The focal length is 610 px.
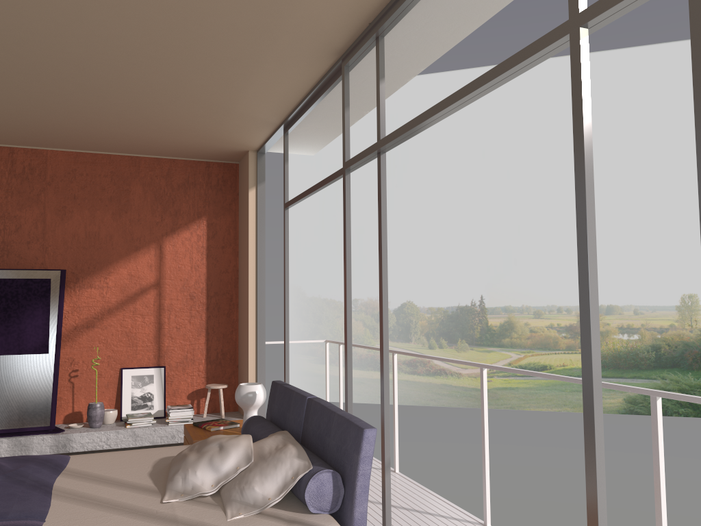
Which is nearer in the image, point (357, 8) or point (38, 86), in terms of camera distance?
point (357, 8)

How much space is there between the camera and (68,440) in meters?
5.78

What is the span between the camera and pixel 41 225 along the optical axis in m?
6.35

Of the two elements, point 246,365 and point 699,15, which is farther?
point 246,365

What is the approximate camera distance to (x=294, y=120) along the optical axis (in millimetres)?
5419

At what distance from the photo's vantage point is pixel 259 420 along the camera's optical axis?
3776 mm

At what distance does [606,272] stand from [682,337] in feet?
10.3

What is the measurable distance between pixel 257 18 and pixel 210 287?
154 inches

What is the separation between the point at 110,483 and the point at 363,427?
1.43 meters

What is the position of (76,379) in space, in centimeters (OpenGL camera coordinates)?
(-287, -122, -637)

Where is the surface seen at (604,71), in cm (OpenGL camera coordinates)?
(900, 677, -2148)

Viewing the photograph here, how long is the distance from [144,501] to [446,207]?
20.9m

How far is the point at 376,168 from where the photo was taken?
2395cm

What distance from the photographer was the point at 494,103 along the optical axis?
2264 cm

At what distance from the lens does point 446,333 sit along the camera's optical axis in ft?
74.4

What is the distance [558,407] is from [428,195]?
897cm

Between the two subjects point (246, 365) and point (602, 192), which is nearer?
point (246, 365)

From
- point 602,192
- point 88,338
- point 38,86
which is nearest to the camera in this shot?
point 38,86

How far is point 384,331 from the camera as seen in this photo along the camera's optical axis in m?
3.54

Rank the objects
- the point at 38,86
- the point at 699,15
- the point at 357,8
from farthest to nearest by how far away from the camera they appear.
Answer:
the point at 38,86
the point at 357,8
the point at 699,15

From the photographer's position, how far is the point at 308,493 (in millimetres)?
2617

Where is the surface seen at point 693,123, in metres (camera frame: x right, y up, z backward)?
(11.57, 4.69, -20.46)

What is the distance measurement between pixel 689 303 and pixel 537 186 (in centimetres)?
634
